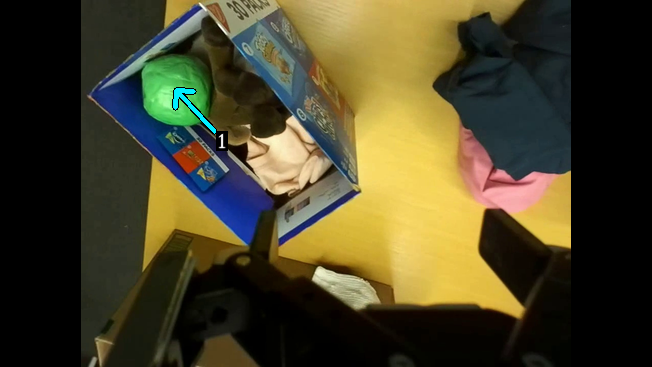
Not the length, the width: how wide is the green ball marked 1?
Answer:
Just about 68 mm.
